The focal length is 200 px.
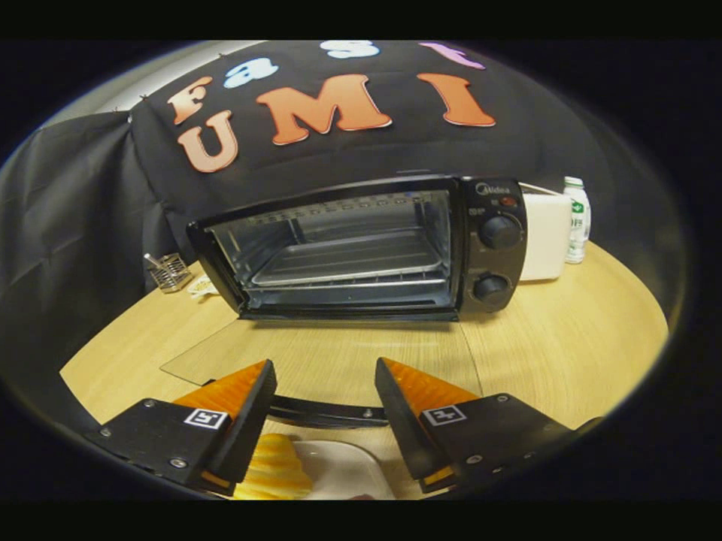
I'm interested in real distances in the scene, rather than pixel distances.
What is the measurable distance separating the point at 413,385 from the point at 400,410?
0.066ft

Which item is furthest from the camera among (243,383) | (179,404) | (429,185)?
(429,185)

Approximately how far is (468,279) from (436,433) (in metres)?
0.15

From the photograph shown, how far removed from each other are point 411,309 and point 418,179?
0.14 meters

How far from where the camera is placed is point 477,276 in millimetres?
172

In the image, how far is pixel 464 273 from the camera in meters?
0.18

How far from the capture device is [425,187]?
139 millimetres

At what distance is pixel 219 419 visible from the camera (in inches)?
1.95

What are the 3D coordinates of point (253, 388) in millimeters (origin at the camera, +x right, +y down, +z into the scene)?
(-59, 69, 86)

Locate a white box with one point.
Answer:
(545, 237)

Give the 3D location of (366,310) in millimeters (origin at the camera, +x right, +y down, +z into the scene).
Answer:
(7, 47, 231)

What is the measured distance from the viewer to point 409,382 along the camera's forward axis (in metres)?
0.10

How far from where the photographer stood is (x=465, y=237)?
155 millimetres

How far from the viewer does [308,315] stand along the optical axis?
238 mm

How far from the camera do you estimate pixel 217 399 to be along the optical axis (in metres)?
0.07

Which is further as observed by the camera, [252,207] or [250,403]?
[252,207]

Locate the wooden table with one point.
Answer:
[559, 353]

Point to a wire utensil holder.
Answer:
(169, 272)

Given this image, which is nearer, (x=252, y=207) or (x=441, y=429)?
(x=441, y=429)

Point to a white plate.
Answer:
[342,467]

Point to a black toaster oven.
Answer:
[492, 197]

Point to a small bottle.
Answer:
(577, 219)

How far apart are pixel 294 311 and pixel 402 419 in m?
0.20
